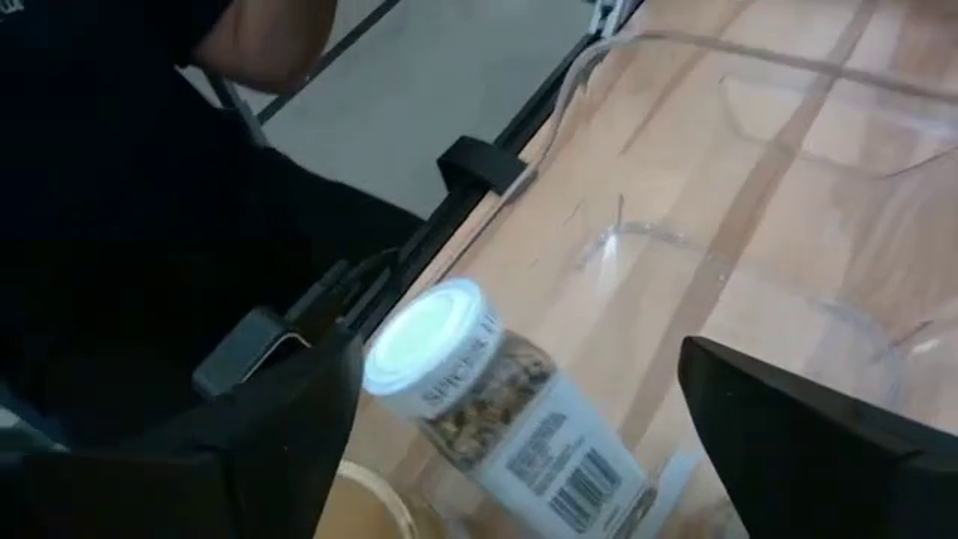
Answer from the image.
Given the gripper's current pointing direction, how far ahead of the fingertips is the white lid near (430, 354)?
1.0cm
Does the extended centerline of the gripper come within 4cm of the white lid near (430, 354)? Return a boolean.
true
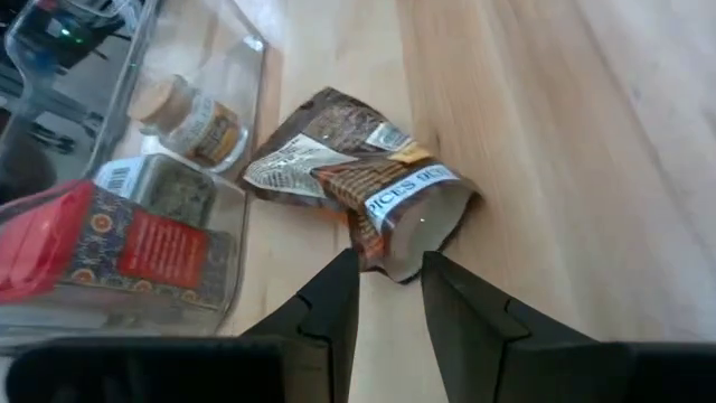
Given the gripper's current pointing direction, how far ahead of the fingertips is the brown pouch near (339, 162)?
4.7cm
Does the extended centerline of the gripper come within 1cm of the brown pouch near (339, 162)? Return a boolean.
false
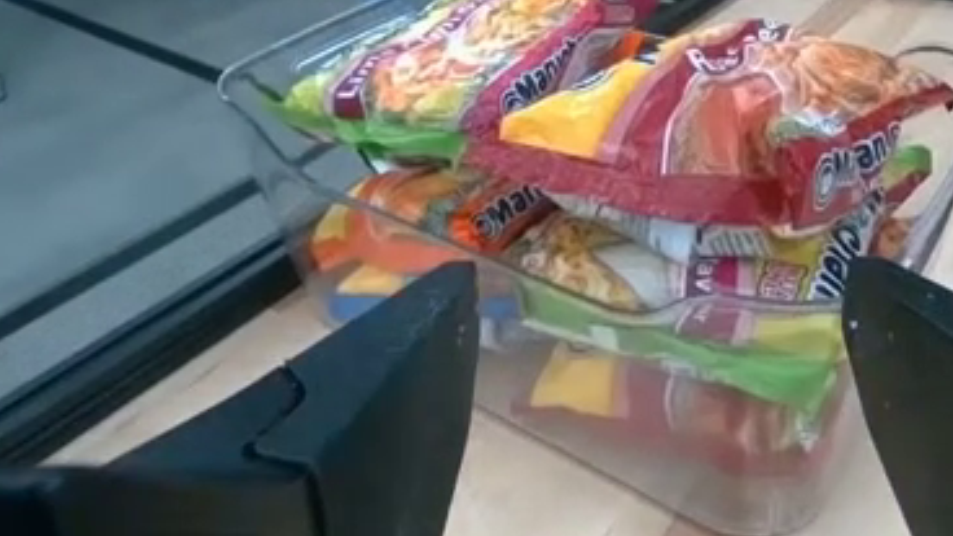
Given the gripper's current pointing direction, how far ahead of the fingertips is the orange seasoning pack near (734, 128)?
12.2cm
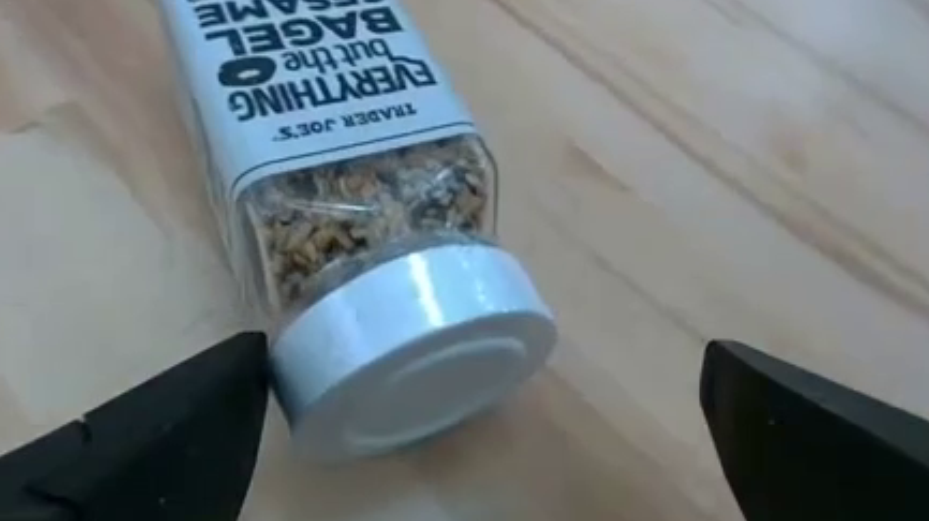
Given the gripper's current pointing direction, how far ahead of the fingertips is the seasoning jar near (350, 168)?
0.8cm
